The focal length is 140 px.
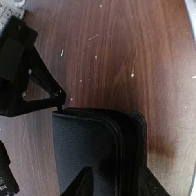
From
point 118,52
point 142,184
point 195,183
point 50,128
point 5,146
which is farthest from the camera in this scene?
point 5,146

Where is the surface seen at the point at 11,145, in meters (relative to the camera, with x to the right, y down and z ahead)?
(-0.204, 0.107, 0.266)

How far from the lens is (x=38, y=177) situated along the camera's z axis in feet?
0.699

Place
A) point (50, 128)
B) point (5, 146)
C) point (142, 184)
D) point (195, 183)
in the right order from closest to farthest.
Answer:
point (142, 184)
point (195, 183)
point (50, 128)
point (5, 146)

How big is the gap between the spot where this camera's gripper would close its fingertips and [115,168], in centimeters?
0.8

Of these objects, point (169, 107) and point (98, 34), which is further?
point (98, 34)

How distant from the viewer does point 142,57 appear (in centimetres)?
14.3

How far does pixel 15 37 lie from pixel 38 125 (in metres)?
0.171

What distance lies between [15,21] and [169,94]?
14.7 cm

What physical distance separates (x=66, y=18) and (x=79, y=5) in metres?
0.032

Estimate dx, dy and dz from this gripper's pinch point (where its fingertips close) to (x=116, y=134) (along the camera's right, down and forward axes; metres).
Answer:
(0.002, -0.027, 0.011)

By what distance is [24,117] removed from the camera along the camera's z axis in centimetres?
23.9

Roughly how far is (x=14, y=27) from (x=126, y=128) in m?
0.114

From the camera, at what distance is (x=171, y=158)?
0.385ft

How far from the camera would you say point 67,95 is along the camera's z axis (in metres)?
0.188

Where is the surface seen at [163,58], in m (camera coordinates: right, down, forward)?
(0.069, -0.042, 0.131)

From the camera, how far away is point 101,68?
0.167m

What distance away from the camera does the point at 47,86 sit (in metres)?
0.146

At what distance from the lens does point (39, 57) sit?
0.121 meters

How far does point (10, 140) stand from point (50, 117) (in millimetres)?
168

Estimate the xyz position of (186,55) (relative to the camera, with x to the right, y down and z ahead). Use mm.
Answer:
(92, -46, 119)

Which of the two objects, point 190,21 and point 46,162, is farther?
point 46,162

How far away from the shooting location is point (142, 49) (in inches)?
5.64

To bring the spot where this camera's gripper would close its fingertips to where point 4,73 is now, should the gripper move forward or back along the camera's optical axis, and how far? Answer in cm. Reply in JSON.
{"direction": "back", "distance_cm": 2.1}

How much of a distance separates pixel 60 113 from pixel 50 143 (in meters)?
0.083

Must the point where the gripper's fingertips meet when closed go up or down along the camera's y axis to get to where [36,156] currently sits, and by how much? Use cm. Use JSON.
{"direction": "down", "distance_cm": 4.7}
